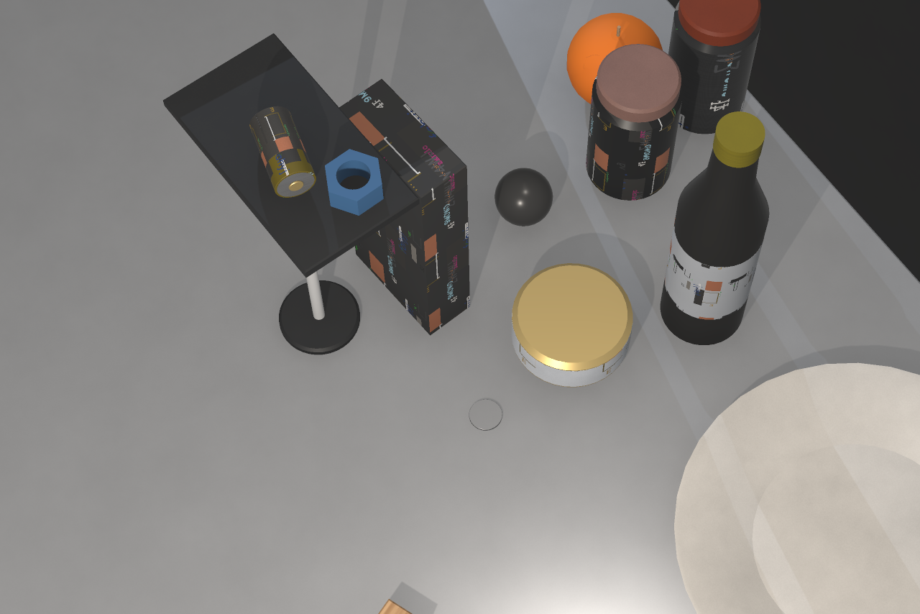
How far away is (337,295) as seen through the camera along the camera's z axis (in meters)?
1.313

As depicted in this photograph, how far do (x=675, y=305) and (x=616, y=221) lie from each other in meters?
0.106

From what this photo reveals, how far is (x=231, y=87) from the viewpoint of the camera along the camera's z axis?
1.132 meters

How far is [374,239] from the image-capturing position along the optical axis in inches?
50.23

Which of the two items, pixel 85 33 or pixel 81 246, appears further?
pixel 85 33

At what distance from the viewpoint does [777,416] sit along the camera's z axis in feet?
4.123

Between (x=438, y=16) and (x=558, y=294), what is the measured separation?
0.284 metres

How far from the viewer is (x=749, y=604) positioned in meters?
1.199

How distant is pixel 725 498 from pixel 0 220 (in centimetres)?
57.1

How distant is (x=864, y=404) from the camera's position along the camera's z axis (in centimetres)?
126.1

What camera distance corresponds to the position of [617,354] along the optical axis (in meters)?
1.263

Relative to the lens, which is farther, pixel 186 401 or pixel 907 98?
pixel 907 98

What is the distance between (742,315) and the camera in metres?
1.294

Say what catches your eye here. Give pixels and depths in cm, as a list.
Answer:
- jar [633, 121]: 126.1 cm
- coin [485, 415]: 127.4 cm

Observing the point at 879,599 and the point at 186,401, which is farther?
the point at 186,401

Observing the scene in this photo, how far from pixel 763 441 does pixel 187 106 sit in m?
0.453

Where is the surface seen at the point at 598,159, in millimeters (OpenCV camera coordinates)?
(101, -107, 1322)

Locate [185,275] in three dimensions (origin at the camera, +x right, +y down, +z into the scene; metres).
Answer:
(-0.201, -0.023, 1.332)
